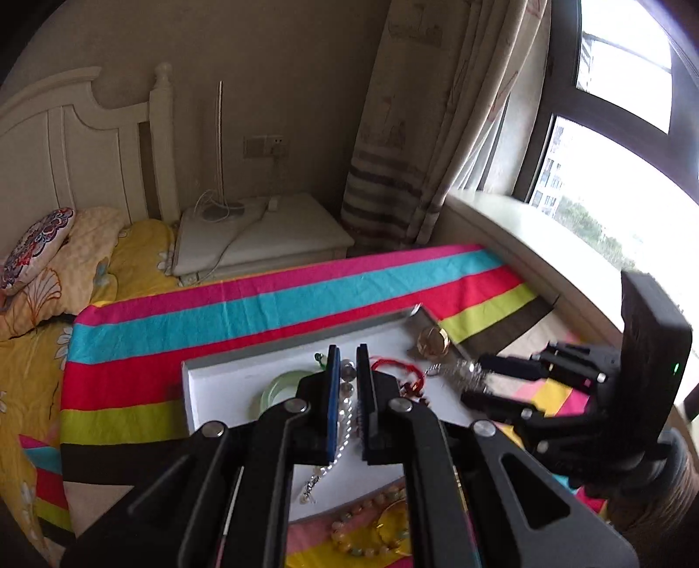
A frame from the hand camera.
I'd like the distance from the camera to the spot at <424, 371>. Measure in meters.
That's 0.294 meters.
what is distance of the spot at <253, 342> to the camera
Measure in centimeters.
Looks like 29.6 centimeters.
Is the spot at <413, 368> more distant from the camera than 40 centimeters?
no
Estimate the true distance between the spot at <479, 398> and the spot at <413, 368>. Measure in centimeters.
Roughly 14.2 centimeters in a straight line.
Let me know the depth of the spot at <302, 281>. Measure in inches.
That's 15.4 inches.
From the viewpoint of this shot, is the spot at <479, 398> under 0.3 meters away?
yes
